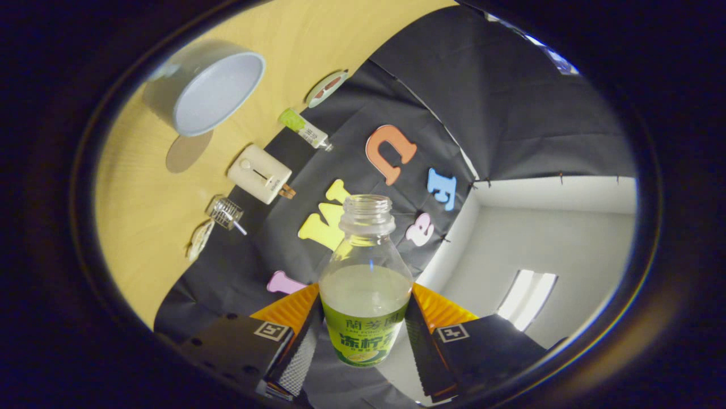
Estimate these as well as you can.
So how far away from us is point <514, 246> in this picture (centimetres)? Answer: About 131.1 cm.
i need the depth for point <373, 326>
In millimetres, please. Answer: Close to 86 mm.
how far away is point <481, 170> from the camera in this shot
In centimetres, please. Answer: Estimated at 127.1 cm.
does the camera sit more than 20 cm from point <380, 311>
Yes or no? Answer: No.
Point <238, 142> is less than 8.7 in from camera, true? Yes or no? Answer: No.
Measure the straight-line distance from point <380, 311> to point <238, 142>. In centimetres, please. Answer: It's about 52.6 cm.
